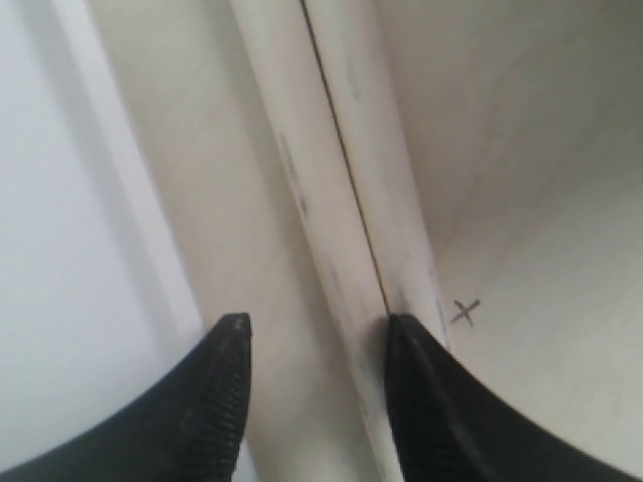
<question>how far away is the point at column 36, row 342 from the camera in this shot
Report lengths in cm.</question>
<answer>13.9 cm.</answer>
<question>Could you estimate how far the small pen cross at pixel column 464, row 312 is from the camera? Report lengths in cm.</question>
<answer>13.3 cm.</answer>
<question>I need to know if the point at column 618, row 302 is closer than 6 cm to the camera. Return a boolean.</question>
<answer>False</answer>
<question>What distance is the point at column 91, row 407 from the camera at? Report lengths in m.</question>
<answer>0.146 m.</answer>
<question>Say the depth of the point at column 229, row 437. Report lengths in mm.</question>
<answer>97 mm.</answer>
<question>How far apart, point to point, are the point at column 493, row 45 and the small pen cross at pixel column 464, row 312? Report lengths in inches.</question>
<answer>2.7 in.</answer>
